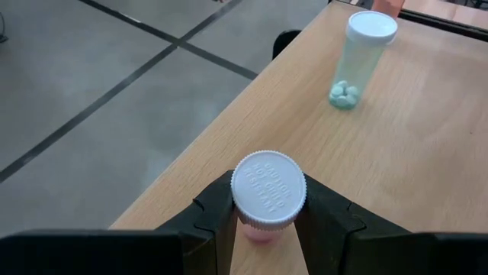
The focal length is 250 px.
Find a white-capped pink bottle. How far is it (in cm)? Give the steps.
Location: (268, 196)
Opposite edges: (259, 151), (279, 229)
Apparent size = √((279 - 259)² + (229 - 151)²) = 81 px
Real size ≈ 2.8 cm
Distance = focal length × real size / apparent size = 250 × 2.8 / 81 = 8.6 cm
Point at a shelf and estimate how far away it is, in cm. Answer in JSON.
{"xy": [396, 160], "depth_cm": 15.0}
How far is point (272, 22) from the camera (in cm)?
199.5
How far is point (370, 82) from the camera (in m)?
0.19
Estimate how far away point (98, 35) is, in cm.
199.7
